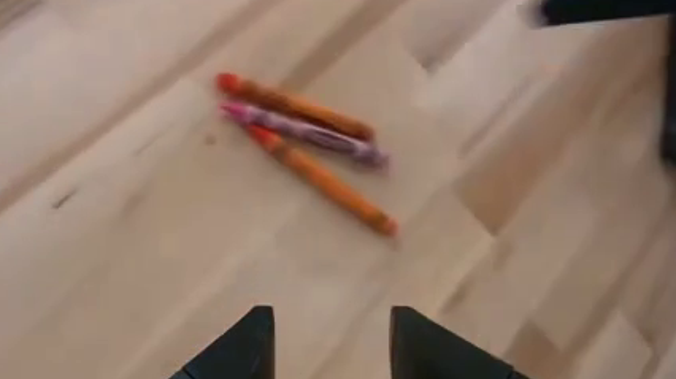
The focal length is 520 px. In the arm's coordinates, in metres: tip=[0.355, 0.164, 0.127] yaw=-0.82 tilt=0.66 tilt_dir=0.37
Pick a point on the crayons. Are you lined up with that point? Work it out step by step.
Crayons: at (308, 132)
Spot straight below the gripper: (230, 358)
Gap right in the image ≈ 0.035 m
Gap up in the image ≈ 0.114 m
Image right, in the arm's axes = (cos(yaw), sin(yaw)) = (cos(-0.82), sin(-0.82)) = (0.682, -0.731)
Image up, in the arm's axes = (-sin(yaw), cos(yaw)) = (0.731, 0.682)
Move = gap right × image right + gap up × image up = 0.035 × (0.682, -0.731) + 0.114 × (0.731, 0.682) = (0.107, 0.052) m
Goal = tip + move = (0.355, 0.164) + (0.107, 0.052) = (0.462, 0.216) m
Distance to move = √(0.107² + 0.052²) = 0.119 m
Lined up (within 0.02 m)? 0.119 ≥ 0.02, so no
